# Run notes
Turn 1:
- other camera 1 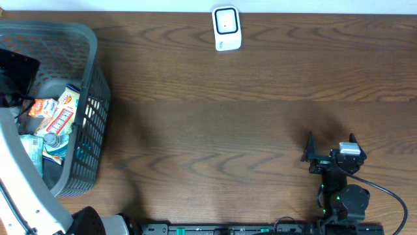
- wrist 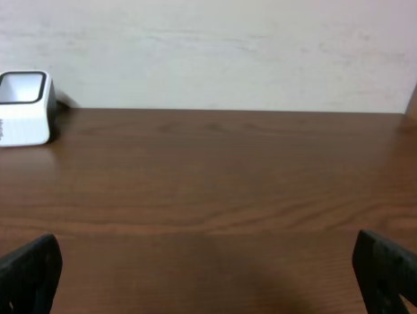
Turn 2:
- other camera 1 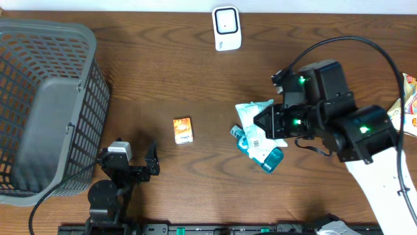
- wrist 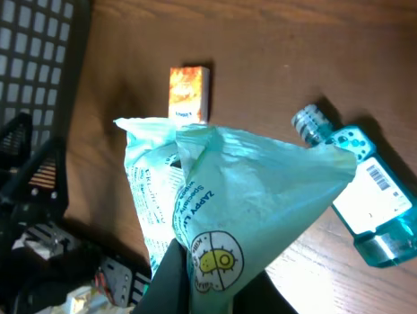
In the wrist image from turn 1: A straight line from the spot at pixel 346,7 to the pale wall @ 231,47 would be 22.2 centimeters long.
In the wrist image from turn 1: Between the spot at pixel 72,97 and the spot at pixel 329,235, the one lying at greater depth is the spot at pixel 72,97.
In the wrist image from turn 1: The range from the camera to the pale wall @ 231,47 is 55.2 centimeters.
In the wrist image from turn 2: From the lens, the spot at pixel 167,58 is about 42.7 centimeters away.
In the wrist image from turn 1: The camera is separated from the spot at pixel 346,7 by 53.6 centimeters.
